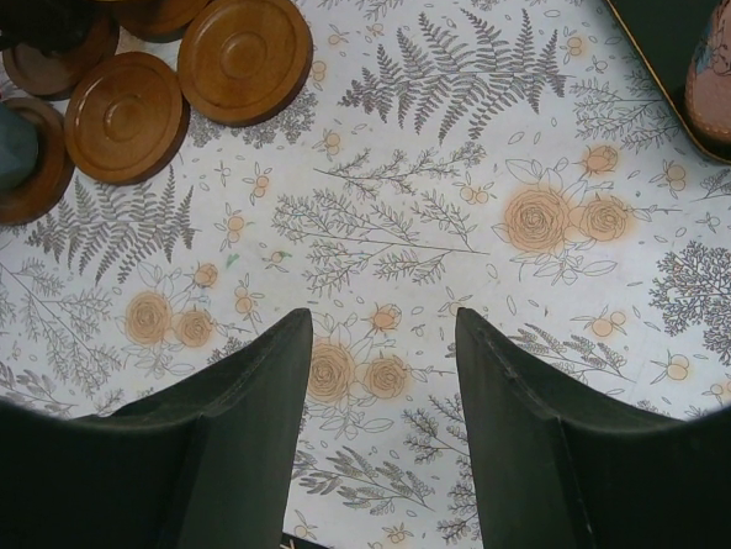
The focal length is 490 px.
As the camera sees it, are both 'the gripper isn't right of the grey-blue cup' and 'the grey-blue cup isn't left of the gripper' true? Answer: No
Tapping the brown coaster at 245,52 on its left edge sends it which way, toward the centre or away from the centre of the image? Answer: Toward the centre
